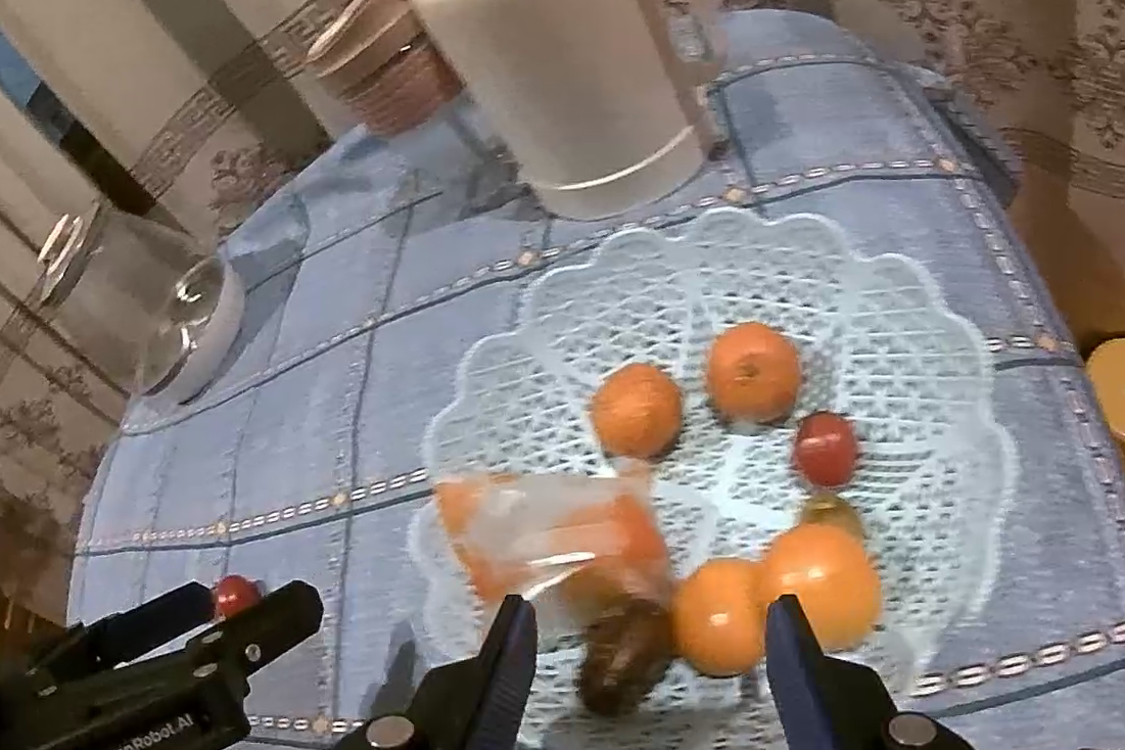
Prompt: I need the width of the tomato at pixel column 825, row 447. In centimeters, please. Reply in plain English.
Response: I'd put it at 2.4 centimeters.

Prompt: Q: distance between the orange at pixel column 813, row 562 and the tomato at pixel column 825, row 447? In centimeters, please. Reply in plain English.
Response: About 6.0 centimeters, straight-line.

